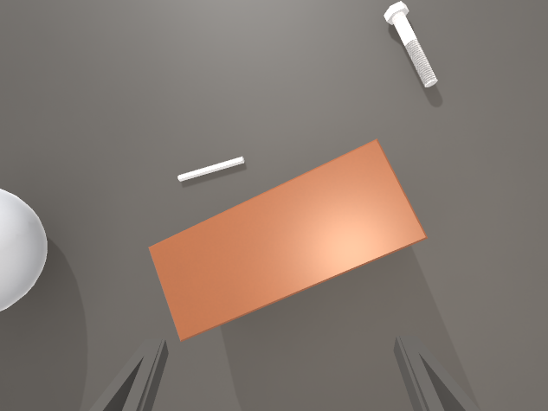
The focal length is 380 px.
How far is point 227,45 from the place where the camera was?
0.201m

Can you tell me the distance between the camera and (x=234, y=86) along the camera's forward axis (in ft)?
0.646

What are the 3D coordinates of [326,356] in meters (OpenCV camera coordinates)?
(0.024, 0.068, 0.170)

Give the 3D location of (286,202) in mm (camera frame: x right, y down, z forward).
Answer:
(5, -1, 132)

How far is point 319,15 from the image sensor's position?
0.626 ft

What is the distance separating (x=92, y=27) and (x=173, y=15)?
2.09 inches

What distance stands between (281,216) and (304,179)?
15 mm

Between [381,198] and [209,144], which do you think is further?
[209,144]

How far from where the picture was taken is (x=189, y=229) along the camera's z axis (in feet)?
0.455

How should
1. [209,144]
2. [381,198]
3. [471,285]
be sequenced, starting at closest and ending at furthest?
[381,198]
[471,285]
[209,144]

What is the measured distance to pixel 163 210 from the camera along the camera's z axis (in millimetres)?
198

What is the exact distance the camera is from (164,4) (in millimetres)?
213

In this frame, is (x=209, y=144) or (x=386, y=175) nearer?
(x=386, y=175)

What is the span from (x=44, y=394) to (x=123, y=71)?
7.15 inches

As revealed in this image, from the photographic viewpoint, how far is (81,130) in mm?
216

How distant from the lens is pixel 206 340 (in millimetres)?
184

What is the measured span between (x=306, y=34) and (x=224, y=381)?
0.176 metres
